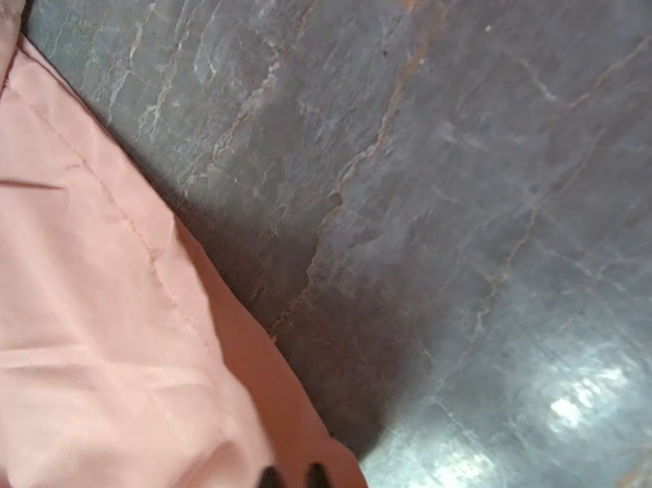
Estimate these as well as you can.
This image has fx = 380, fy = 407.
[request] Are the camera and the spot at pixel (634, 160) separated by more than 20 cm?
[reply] No
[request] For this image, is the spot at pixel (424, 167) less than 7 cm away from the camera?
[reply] No
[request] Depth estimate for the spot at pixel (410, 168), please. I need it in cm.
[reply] I'd say 13.6 cm.
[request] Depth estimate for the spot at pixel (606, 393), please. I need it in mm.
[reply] Roughly 123 mm.
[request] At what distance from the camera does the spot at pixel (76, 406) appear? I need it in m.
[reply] Around 0.158 m.
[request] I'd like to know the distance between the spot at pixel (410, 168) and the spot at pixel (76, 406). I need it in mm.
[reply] Estimated: 170 mm.
